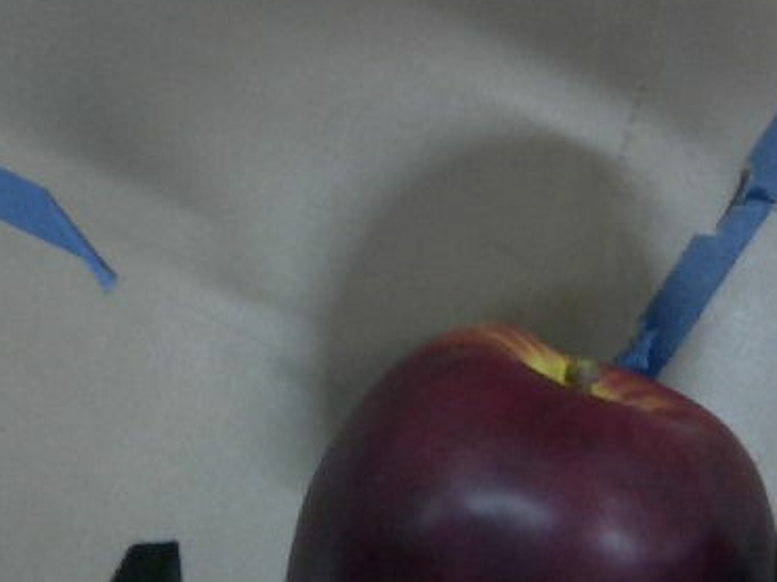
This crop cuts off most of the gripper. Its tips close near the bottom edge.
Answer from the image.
The photo places the maroon apple near (534, 532) at a depth of 14 cm.
